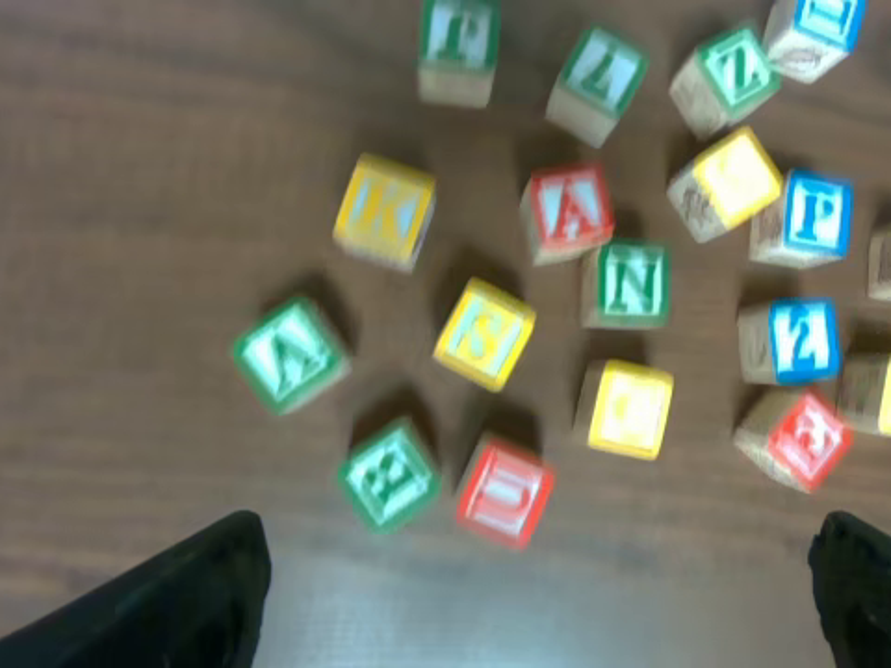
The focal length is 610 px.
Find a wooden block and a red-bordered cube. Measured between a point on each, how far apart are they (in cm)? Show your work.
Wooden block: at (490, 321), depth ≈ 23.3 cm
Red-bordered cube: at (507, 475), depth ≈ 23.1 cm
Difference across the image ≈ 5.9 cm
Depth difference = 23.3 − 23.1 = 0.2 cm
Distance = √(difference across the image² + depth difference²) = √(5.9² + 0.2²) = 5.9 cm
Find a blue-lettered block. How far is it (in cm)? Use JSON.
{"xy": [800, 229], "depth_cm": 25.4}
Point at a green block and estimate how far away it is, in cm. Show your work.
Location: (388, 475)
Edges: (351, 504), (427, 454)
Span in pixels = √((427 − 351)² + (504 − 454)²) = 91 px
Actual span ≈ 3.3 cm
Depth = focal length × actual span / span in pixels = 610 × 3.3 / 91 = 22.1 cm
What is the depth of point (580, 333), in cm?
26.9
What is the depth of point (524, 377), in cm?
26.4
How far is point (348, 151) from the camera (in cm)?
25.8
